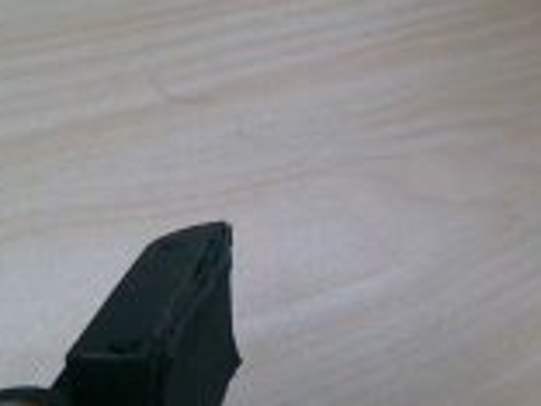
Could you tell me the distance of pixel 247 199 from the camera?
6.56 inches

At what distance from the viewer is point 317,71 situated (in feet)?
0.62

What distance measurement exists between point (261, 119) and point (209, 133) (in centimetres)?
1.3

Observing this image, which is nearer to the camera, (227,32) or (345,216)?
(345,216)

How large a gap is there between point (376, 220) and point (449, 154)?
27 millimetres

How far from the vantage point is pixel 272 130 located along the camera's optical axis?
178mm

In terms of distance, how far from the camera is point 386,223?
0.16 m

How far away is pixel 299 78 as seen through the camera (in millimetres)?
187

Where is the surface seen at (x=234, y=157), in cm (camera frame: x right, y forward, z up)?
(-0.8, 17.3, 1.0)

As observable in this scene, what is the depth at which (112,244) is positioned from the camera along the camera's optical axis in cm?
16.0

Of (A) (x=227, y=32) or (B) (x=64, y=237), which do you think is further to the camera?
(A) (x=227, y=32)

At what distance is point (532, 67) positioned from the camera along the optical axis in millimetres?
192

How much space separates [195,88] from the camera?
185mm

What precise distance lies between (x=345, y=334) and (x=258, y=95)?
6.5cm

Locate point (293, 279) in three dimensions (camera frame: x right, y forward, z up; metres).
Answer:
(0.005, 0.156, -0.016)

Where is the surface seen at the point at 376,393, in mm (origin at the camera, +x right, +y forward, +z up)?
(20, 142, -37)

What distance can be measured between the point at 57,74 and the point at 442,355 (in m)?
0.11

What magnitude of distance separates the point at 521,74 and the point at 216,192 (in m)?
0.09

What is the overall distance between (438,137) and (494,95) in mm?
21

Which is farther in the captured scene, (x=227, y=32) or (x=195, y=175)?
(x=227, y=32)

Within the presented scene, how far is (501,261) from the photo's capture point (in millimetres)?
159
